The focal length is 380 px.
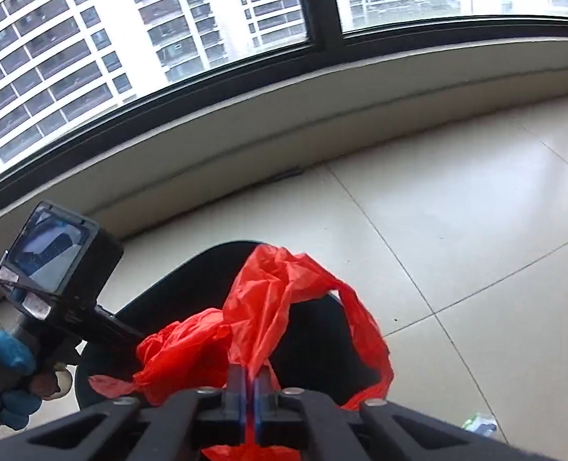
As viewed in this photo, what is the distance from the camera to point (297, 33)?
2.578 ft

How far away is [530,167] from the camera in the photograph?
0.771m

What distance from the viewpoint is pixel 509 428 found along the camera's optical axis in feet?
1.349

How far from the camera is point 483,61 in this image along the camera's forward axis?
2.721 ft

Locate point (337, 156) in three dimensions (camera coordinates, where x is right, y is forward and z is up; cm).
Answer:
(12.5, 87.8, 17.4)

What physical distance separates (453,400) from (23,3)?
101.7 centimetres

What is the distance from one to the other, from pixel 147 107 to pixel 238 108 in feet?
0.601

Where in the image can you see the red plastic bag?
(285, 294)

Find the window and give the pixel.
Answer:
(109, 62)

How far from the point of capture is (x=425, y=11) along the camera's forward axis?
0.820 m

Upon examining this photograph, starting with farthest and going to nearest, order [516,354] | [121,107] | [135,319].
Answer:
[121,107] → [516,354] → [135,319]

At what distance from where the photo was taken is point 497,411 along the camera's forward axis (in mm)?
434

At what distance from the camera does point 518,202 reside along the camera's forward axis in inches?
27.64

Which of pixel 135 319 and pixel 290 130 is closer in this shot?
pixel 135 319

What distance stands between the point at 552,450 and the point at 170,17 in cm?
100.5

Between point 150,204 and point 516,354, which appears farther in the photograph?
point 150,204

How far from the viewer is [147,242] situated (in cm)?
81.9

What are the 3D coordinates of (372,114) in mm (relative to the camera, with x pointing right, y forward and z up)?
(205, 839, 270)

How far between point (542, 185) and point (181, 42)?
2.767 feet
